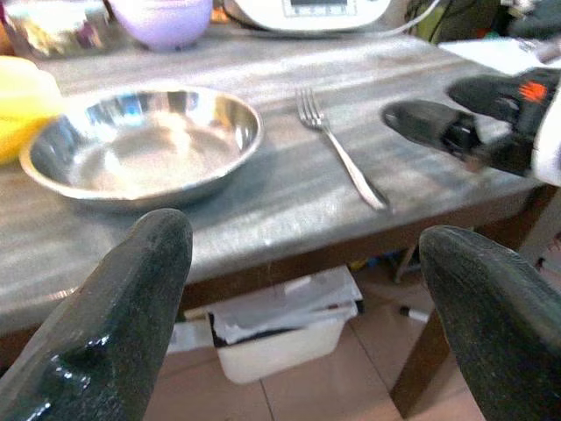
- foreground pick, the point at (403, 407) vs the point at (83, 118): The point at (83, 118)
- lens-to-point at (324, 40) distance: 555 millimetres
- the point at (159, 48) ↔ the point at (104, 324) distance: 521 millimetres
